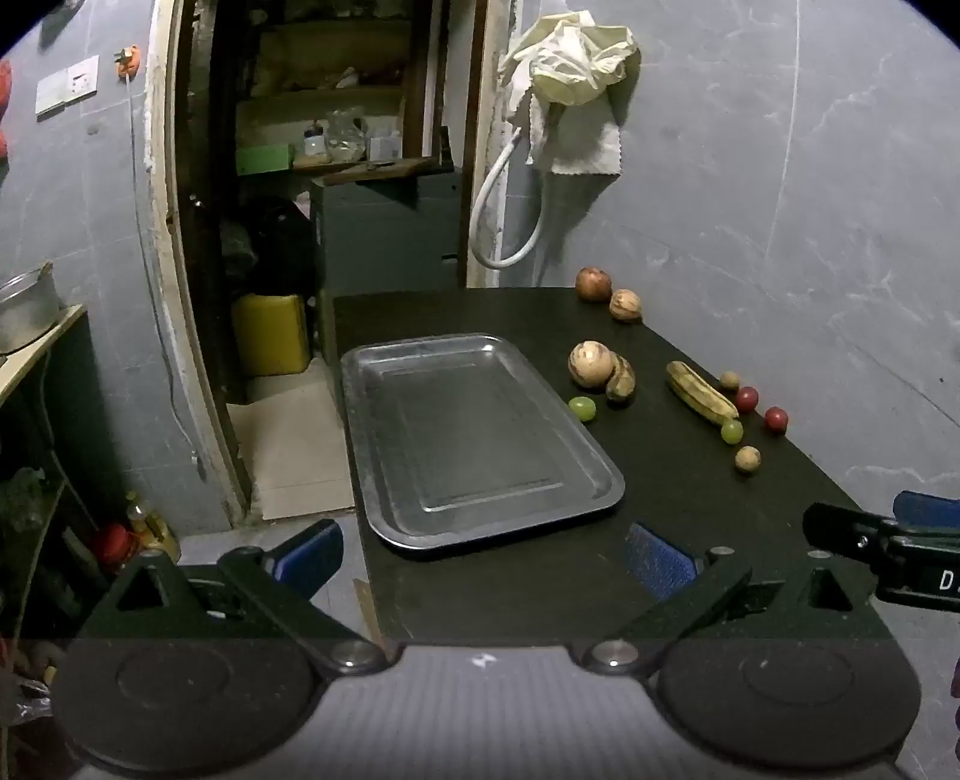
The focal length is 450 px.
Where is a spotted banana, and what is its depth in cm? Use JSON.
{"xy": [620, 378], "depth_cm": 46.2}
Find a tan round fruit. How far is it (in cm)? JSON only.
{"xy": [590, 365], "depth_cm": 46.5}
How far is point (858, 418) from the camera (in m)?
0.354
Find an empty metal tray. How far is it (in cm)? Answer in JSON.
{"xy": [480, 438], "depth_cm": 40.7}
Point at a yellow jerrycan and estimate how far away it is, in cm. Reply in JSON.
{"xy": [270, 333], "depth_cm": 169.4}
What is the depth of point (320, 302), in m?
1.473
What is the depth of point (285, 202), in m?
1.602
